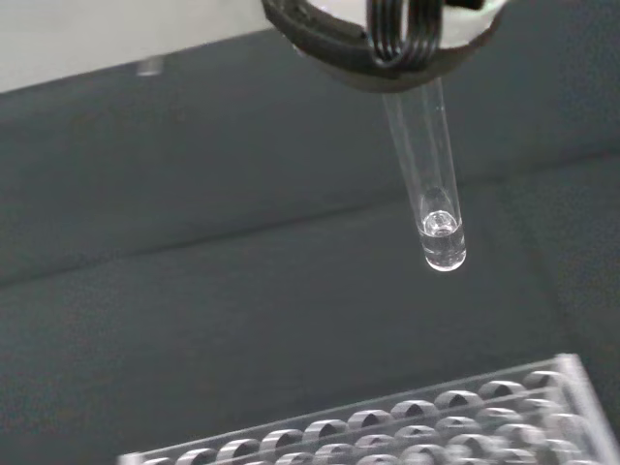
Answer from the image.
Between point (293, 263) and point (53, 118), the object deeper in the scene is point (53, 118).
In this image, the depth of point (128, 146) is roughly 0.644 m.
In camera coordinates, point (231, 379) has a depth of 0.435 m.
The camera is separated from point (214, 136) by 0.628 m.
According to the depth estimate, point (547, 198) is 0.491 m from the camera.
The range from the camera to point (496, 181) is 0.513 m.
